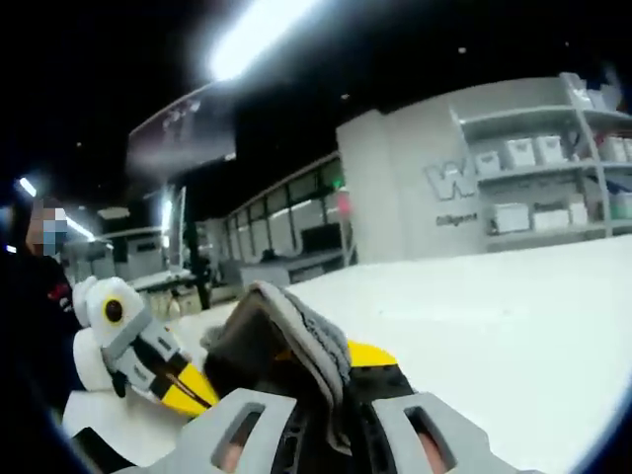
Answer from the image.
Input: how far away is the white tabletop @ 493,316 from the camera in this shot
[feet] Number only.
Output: 0.8
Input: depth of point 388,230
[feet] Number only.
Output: 8.4
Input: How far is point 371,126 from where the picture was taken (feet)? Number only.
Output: 8.2
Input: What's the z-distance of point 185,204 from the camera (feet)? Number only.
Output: 1.8
